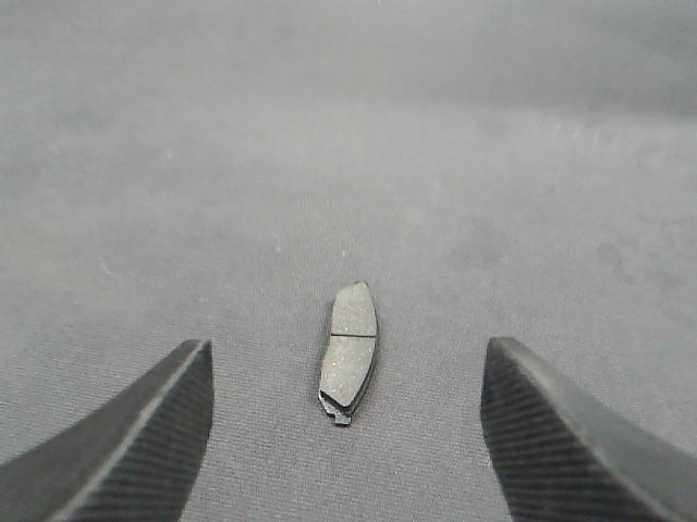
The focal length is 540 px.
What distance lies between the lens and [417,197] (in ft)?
1.641

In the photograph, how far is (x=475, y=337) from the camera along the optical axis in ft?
1.297

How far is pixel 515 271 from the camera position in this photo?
1.432ft

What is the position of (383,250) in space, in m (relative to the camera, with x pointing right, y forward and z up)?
(0.030, 0.455, -0.006)

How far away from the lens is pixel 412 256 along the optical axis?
451 mm

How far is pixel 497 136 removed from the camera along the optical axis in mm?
562

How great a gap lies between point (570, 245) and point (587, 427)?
40.3 centimetres

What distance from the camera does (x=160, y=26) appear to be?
2.454 ft

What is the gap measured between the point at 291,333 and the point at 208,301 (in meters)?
0.073

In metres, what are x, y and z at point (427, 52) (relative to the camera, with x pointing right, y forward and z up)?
(0.100, 0.686, 0.243)

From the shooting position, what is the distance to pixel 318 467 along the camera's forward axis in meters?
0.335

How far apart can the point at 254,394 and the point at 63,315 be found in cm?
16.8

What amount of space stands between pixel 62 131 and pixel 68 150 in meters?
0.038

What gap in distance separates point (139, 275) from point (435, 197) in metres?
0.266

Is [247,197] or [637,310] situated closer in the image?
[637,310]

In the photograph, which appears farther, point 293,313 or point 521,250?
point 521,250

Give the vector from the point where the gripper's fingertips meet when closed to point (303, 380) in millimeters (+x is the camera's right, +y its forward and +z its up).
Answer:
(-31, 255, -65)

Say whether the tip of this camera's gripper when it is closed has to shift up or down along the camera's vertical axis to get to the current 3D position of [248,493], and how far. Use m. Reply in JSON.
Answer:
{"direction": "down", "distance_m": 0.119}

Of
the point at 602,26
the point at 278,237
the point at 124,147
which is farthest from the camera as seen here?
the point at 602,26

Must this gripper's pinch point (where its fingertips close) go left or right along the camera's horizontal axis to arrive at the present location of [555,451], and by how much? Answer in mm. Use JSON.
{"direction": "right", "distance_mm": 33}

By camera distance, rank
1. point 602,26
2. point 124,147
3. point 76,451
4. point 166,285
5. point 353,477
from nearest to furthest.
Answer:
point 76,451 → point 353,477 → point 166,285 → point 124,147 → point 602,26

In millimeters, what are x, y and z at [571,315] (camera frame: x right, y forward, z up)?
(167, 407, -54)

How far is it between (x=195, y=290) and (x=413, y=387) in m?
0.187

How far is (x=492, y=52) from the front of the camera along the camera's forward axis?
0.682 meters

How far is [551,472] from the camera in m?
0.088

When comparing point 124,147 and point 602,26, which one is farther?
point 602,26

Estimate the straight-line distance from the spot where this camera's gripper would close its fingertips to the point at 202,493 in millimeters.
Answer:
254
